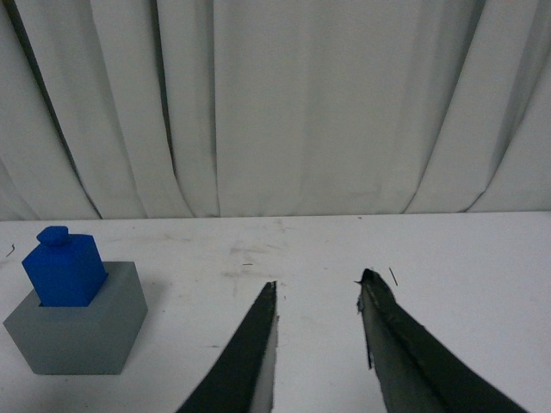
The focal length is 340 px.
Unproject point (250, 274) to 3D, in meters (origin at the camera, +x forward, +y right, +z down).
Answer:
(0.497, -0.036, 0.092)

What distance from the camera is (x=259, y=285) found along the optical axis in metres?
0.476

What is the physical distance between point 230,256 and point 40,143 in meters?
0.335

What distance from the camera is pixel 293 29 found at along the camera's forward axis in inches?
17.13

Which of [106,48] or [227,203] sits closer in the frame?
[106,48]

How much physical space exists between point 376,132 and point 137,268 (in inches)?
16.22

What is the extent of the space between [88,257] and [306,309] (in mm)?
258

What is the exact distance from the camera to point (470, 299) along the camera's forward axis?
449 millimetres

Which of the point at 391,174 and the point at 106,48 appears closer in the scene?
the point at 106,48

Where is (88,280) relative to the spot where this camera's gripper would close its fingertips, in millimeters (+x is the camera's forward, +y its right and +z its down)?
(232, -191, 45)

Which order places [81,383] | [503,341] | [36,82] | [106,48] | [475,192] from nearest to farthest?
[81,383] → [503,341] → [106,48] → [36,82] → [475,192]

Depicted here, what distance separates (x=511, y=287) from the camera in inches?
18.39

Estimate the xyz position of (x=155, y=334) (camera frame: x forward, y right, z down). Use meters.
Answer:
(0.404, -0.143, 0.146)

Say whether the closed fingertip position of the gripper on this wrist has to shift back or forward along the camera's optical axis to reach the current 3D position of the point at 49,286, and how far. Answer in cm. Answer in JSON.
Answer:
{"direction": "forward", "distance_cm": 21.7}

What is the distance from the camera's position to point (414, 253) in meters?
0.535

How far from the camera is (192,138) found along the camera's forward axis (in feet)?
1.688

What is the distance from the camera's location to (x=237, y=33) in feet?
1.418

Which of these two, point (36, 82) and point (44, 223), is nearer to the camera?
point (36, 82)

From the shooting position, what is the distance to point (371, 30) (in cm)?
43.5

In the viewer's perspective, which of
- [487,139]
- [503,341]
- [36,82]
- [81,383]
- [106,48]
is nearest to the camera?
[81,383]

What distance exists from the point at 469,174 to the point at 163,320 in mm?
521

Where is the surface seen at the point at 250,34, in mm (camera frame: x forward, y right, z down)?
(435, -33, -224)

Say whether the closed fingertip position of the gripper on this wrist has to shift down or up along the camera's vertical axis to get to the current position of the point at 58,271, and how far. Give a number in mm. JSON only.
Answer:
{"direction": "down", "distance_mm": 33}

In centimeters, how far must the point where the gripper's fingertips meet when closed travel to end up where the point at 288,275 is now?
39.9

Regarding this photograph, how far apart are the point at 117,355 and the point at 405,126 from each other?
0.481 metres

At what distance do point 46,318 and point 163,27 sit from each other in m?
0.354

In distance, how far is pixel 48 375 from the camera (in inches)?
13.98
